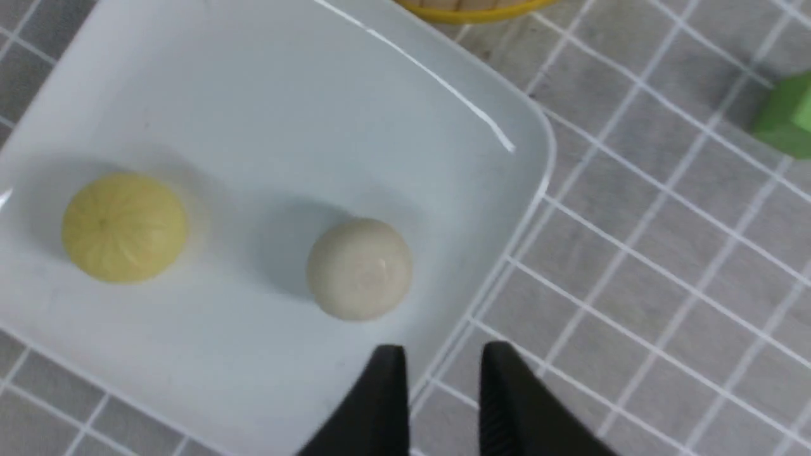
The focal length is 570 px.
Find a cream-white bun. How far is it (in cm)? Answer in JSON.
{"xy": [358, 268], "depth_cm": 26.1}
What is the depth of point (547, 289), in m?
0.305
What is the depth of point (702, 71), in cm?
30.5
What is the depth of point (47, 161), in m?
0.283
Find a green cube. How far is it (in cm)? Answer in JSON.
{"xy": [789, 120], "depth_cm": 27.9}
